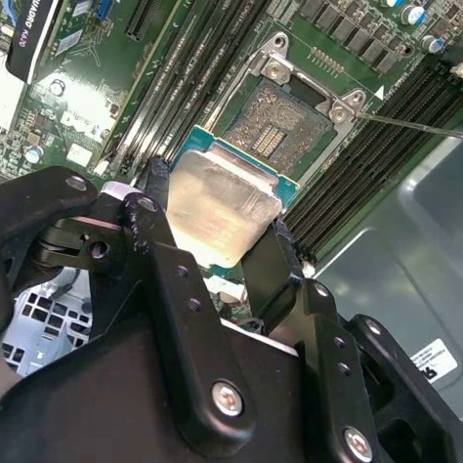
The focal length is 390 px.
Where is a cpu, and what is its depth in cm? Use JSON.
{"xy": [221, 200], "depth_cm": 14.0}
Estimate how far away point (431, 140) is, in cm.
23.2
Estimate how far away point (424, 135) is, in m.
0.229
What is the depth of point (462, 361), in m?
0.171
